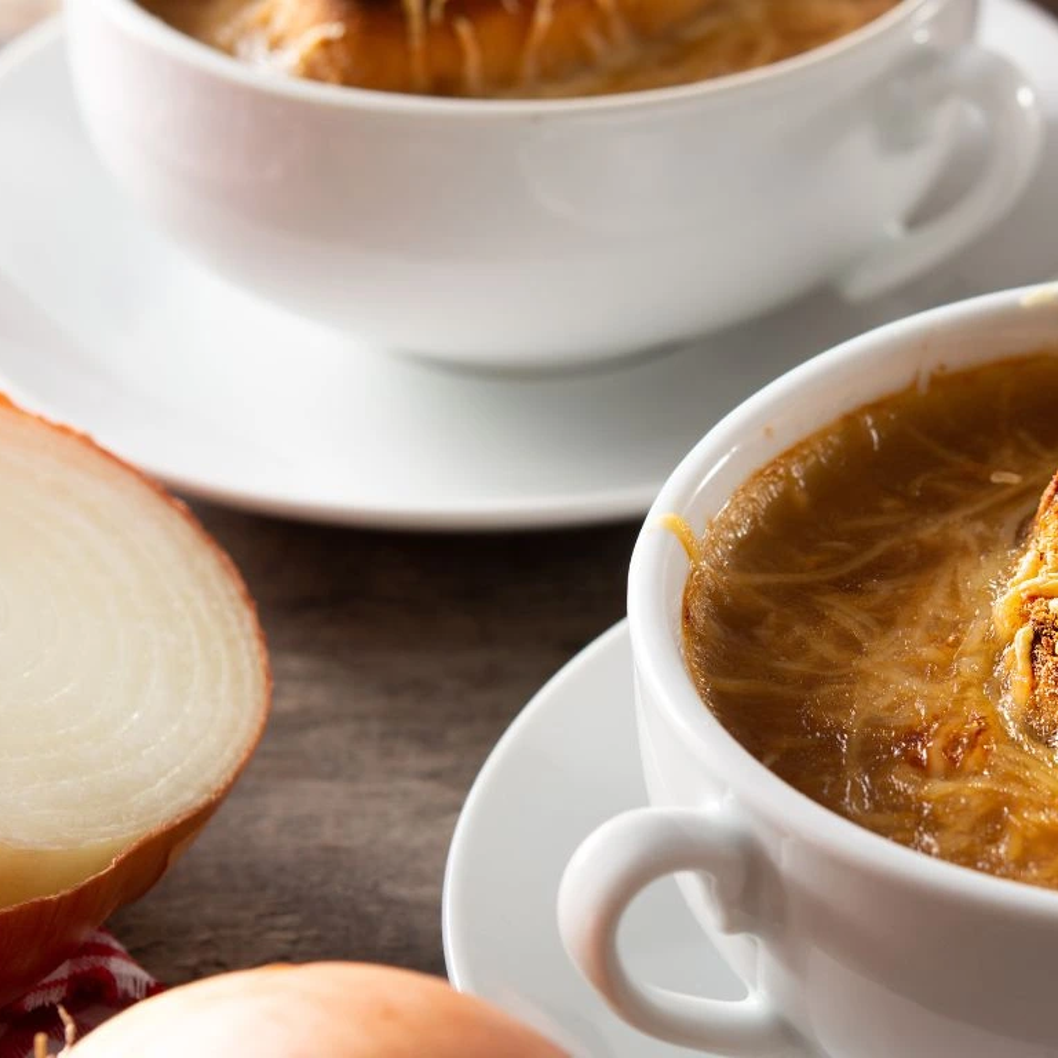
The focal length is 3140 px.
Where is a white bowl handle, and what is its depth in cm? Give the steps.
Pixel: (981, 196)
Edge pixels: (868, 299), (1025, 77)
Size in the image = √((1025 - 868)² + (299 - 77)²) = 272 px
Actual size ≈ 3.6 cm
Depth = focal length × actual size / size in the image = 3140 × 3.6 / 272 = 41.6 cm
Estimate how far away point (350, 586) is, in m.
0.38
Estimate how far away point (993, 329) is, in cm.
30.8
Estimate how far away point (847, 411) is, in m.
0.30
